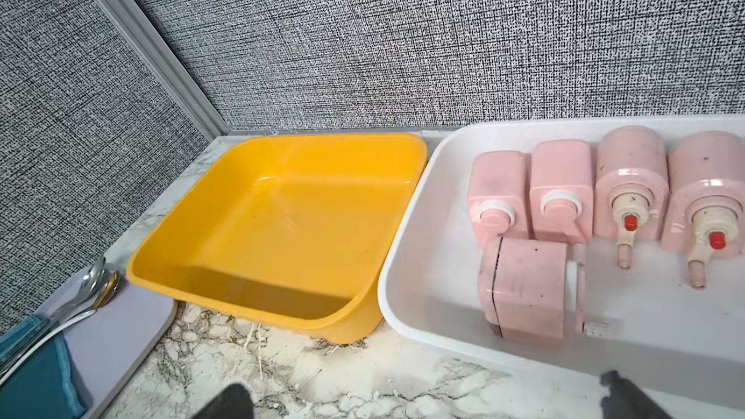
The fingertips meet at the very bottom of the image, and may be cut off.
what sideways move puts the gripper in line with the white tray seen at (704,362)?
A: left by 0.207 m
B: right by 0.207 m
Answer: B
If the hand keeps moving straight where it points, how far until the fingertips are level with the white tray seen at (704,362)?
A: 0.285 m
B: 0.130 m
C: 0.027 m
D: 0.060 m
Answer: B
